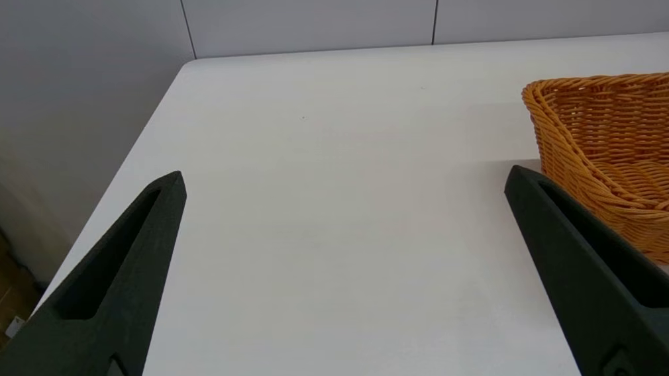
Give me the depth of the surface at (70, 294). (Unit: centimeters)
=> About 7.6 cm from the camera.
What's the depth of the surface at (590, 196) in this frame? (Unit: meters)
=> The depth is 0.311 m.
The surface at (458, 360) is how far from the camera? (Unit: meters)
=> Depth: 0.294 m.
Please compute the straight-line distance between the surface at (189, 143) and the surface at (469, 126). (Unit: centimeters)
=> Approximately 34.5 cm.
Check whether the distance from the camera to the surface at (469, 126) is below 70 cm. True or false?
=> True.
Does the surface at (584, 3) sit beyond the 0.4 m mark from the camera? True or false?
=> True.
